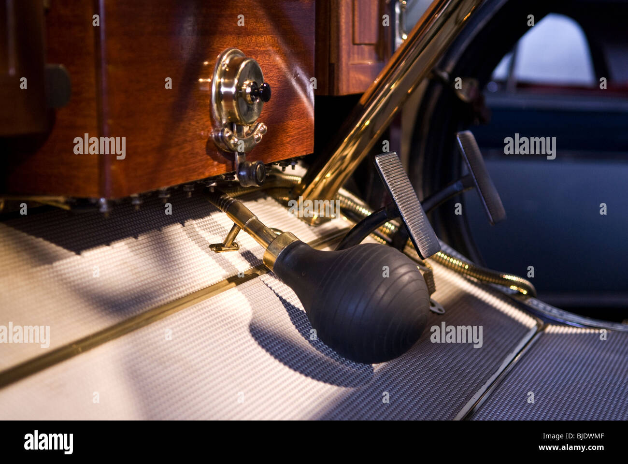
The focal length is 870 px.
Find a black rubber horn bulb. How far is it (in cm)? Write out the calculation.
Pixel: (358, 298)
Edges: (278, 257), (422, 329)
Size in pixels = √((422 − 278)² + (329 − 257)²) = 161 px
Actual size ≈ 13.9 cm
Distance = focal length × actual size / size in pixels = 870 × 13.9 / 161 = 75.1 cm
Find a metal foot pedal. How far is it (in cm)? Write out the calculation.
Pixel: (407, 204)
Edges: (382, 153), (431, 254)
Size in pixels = √((431 − 382)² + (254 − 153)²) = 112 px
Actual size ≈ 11.1 cm
Distance = focal length × actual size / size in pixels = 870 × 11.1 / 112 = 86.2 cm
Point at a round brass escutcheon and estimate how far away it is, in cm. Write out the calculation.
Pixel: (235, 89)
Edges: (235, 48), (236, 123)
Size in pixels = √((236 − 235)² + (123 − 48)²) = 75 px
Actual size ≈ 6.8 cm
Distance = focal length × actual size / size in pixels = 870 × 6.8 / 75 = 78.9 cm
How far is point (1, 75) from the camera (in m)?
0.65
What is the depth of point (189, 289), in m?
0.83
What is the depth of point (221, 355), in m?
0.78
